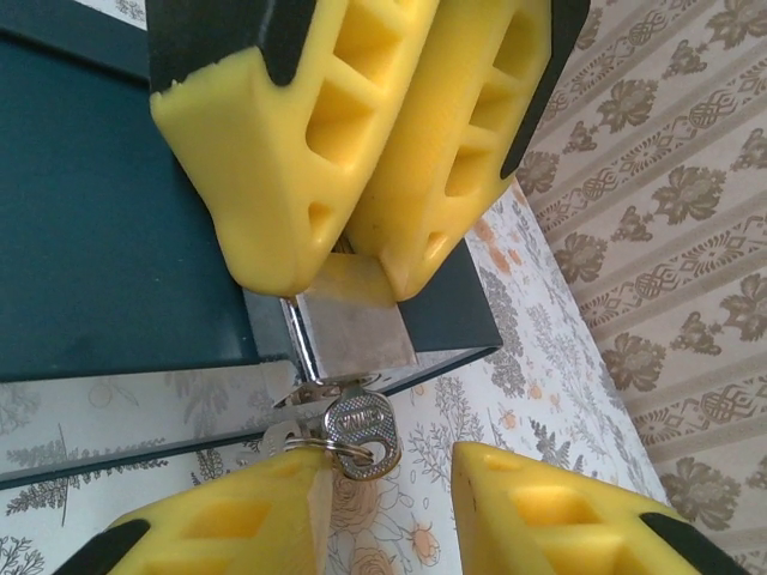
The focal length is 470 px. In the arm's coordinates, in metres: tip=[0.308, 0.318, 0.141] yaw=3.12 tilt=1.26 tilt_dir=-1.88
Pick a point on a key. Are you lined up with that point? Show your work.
Key: at (362, 429)
Going straight down, the gripper lands at: (392, 465)
Gap right in the image ≈ -0.014 m
Gap up in the image ≈ 0.001 m
Image right, in the arm's axes = (cos(yaw), sin(yaw)) = (cos(3.12), sin(3.12)) = (-1.000, 0.022)
Image up, in the arm's axes = (-sin(yaw), cos(yaw)) = (-0.022, -1.000)
Move = gap right × image right + gap up × image up = -0.014 × (-1.000, 0.022) + 0.001 × (-0.022, -1.000) = (0.014, -0.001) m
New position = tip + move = (0.308, 0.318) + (0.014, -0.001) = (0.322, 0.317) m
Length of the move = √(0.014² + (-0.001)²) = 0.014 m
Lined up (within 0.02 m)? 0.014 < 0.02, so yes
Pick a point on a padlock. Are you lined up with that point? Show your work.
Padlock: at (354, 330)
Going straight down, the gripper lands at: (392, 465)
Gap right in the image ≈ -0.022 m
Gap up in the image ≈ 0.015 m
Image right, in the arm's axes = (cos(yaw), sin(yaw)) = (cos(3.12), sin(3.12)) = (-1.000, 0.022)
Image up, in the arm's axes = (-sin(yaw), cos(yaw)) = (-0.022, -1.000)
Move = gap right × image right + gap up × image up = -0.022 × (-1.000, 0.022) + 0.015 × (-0.022, -1.000) = (0.022, -0.015) m
New position = tip + move = (0.308, 0.318) + (0.022, -0.015) = (0.330, 0.303) m
Length of the move = √(0.022² + (-0.015)²) = 0.027 m
Lined up (within 0.02 m)? 0.027 ≥ 0.02, so no
